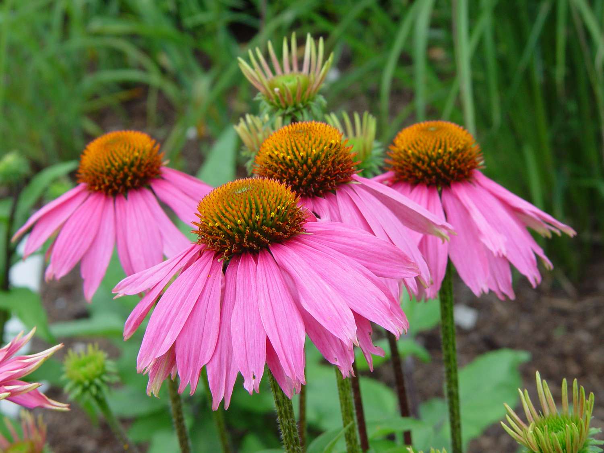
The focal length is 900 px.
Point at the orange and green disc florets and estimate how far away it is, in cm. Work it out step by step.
Pixel: (248, 216)
Opposite edges: (194, 224), (299, 207)
Span in pixels = √((299 − 194)² + (224 − 207)²) = 106 px
Actual span ≈ 3.2 cm
Distance from the camera = focal length × actual span ÷ span in pixels = 900 × 3.2 ÷ 106 = 27.2 cm
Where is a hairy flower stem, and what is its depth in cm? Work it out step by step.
Pixel: (399, 384)
Opposite edges: (389, 332), (410, 444)
Span in pixels = √((410 − 389)² + (444 − 332)²) = 114 px
Actual span ≈ 4.6 cm
Distance from the camera = focal length × actual span ÷ span in pixels = 900 × 4.6 ÷ 114 = 36.3 cm
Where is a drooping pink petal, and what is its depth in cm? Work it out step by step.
Pixel: (224, 345)
Opposite edges: (216, 409), (234, 257)
Span in pixels = √((234 − 216)² + (409 − 257)²) = 153 px
Actual span ≈ 4.3 cm
Distance from the camera = focal length × actual span ÷ span in pixels = 900 × 4.3 ÷ 153 = 25.3 cm
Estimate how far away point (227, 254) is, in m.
0.273
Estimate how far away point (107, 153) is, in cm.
35.7
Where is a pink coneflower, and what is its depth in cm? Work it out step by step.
Pixel: (263, 292)
Opposite edges: (125, 325), (413, 263)
Span in pixels = √((413 − 125)² + (325 − 263)²) = 295 px
Actual span ≈ 8.5 cm
Distance from the camera = focal length × actual span ÷ span in pixels = 900 × 8.5 ÷ 295 = 25.9 cm
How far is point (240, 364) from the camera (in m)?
0.246
